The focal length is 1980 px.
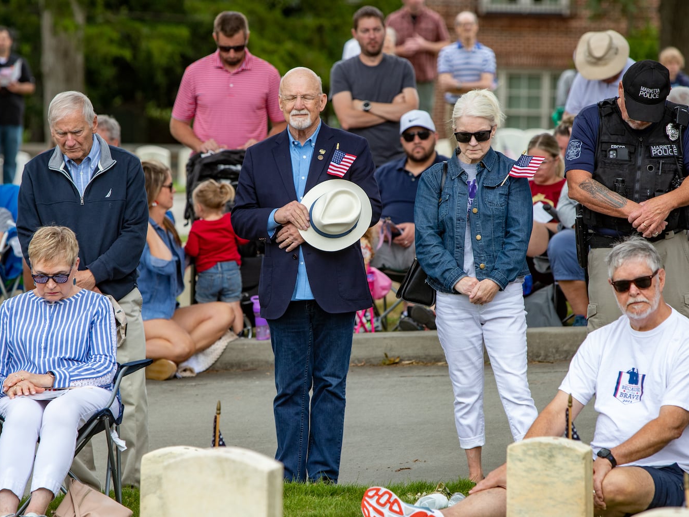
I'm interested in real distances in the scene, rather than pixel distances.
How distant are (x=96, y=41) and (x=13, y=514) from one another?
33840 mm

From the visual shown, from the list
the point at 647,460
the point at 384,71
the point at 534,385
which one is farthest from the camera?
the point at 384,71

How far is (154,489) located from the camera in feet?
20.3

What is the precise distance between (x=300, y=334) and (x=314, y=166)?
0.86 meters

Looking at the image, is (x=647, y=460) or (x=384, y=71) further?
(x=384, y=71)

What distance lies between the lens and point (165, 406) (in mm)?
13607

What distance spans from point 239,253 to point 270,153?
6.25 metres

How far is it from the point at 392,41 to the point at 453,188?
470 inches

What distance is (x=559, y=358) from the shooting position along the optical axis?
1514 centimetres

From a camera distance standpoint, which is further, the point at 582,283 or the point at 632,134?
the point at 582,283

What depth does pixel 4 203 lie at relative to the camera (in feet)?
59.2

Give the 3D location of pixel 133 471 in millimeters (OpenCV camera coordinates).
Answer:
(-1114, 1127, 10482)

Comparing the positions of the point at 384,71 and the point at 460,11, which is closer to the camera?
the point at 384,71

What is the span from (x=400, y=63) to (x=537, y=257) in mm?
3502

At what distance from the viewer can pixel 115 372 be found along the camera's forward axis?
957 centimetres

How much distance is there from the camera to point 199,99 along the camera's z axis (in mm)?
16450

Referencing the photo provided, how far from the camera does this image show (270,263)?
1017 centimetres

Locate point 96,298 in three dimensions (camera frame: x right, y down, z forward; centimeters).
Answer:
(-120, 19, 961)

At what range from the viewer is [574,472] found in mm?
6365

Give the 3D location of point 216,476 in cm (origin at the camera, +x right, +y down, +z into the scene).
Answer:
(-38, 64, 586)

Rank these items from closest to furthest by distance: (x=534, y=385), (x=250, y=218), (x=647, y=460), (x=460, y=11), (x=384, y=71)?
(x=647, y=460), (x=250, y=218), (x=534, y=385), (x=384, y=71), (x=460, y=11)

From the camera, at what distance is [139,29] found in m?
45.0

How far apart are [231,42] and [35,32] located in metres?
36.9
